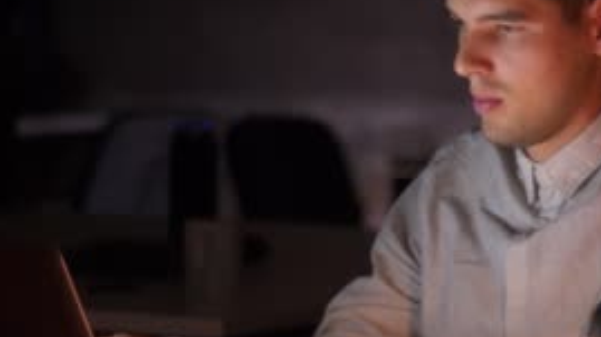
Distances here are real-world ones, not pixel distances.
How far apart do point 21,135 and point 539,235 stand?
4.52 metres

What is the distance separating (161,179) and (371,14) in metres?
1.98

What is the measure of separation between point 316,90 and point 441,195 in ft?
13.6

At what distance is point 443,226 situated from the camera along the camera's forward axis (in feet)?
8.79

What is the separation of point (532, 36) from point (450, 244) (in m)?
0.34

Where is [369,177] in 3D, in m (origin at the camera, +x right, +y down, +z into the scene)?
(0.24, 0.03, 6.80)

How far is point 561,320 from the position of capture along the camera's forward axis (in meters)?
2.54

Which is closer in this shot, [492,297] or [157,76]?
[492,297]

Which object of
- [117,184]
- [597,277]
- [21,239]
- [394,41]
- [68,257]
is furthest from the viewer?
[394,41]

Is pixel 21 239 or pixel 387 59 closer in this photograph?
pixel 21 239

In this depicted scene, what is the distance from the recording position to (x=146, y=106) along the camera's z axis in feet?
23.1

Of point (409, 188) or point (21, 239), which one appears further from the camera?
point (409, 188)

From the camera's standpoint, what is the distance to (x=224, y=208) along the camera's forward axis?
6.93m

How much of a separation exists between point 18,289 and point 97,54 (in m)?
5.16

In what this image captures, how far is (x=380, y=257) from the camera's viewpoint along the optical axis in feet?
8.97

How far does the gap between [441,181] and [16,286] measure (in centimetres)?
88

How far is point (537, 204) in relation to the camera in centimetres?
260

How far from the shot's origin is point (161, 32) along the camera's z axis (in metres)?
7.00

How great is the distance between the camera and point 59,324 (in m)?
1.98

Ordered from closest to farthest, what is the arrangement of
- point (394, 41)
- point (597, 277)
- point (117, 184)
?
point (597, 277), point (117, 184), point (394, 41)

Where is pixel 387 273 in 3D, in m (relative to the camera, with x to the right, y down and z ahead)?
(0.12, 0.14, 2.72)

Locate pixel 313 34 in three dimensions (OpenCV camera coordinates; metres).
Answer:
(0.05, -0.46, 6.82)

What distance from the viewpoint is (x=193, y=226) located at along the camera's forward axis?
3353 millimetres
